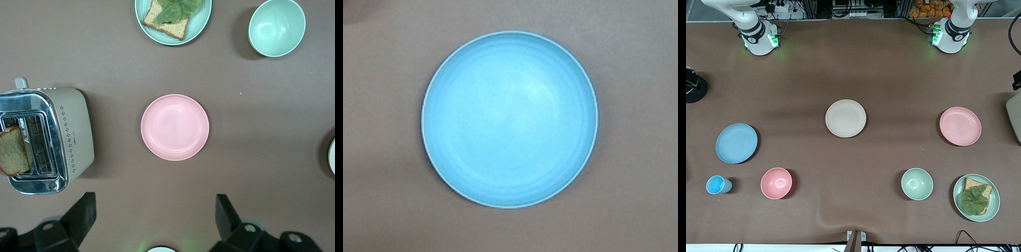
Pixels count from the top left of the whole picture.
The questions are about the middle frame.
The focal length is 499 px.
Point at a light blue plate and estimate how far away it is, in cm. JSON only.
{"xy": [510, 117], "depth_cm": 58.7}
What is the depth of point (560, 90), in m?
0.578
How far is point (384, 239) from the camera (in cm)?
62.3
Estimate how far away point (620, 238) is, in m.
0.610
